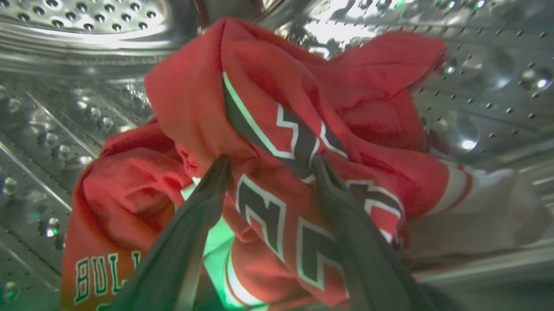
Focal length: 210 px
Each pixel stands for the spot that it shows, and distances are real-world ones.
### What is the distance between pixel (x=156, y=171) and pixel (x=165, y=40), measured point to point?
About 194 mm.

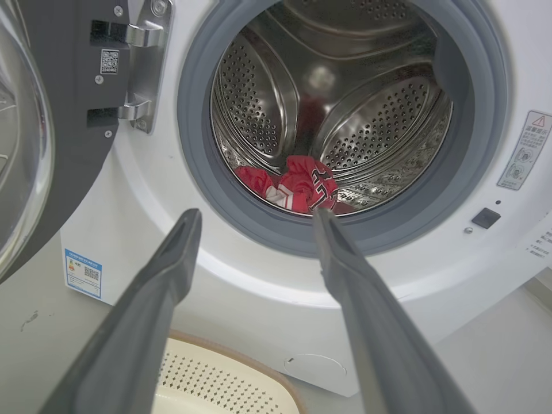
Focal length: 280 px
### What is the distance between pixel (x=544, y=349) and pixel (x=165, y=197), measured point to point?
About 1378 mm.

